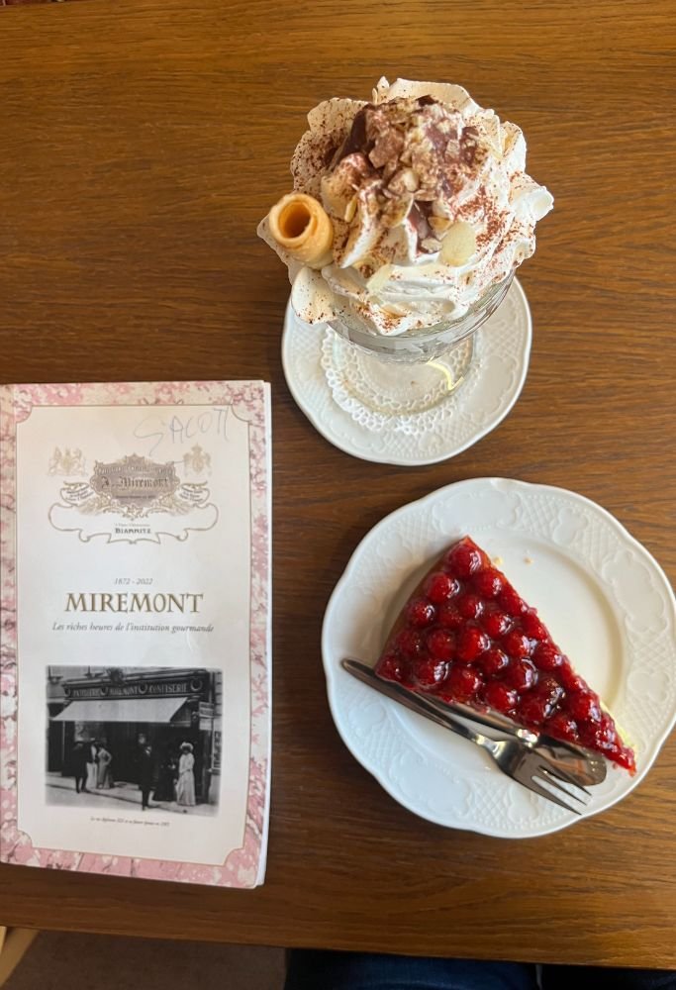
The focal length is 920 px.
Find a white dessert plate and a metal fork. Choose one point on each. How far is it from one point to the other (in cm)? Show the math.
White dessert plate: at (427, 427), depth ≈ 47.6 cm
Metal fork: at (496, 749), depth ≈ 46.9 cm
Gap in the image plane ≈ 16.8 cm
Depth gap = 47.6 − 46.9 = 0.7 cm
Straight-line distance = √(gap in the image plane² + depth gap²) = √(16.8² + 0.7²) = 16.8 cm
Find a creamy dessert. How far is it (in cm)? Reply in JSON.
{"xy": [403, 208], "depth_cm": 35.3}
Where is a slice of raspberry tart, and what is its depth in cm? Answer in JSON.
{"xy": [493, 655], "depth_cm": 46.5}
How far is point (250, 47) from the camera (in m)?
0.49
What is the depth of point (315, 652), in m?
0.48
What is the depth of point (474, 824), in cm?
45.8
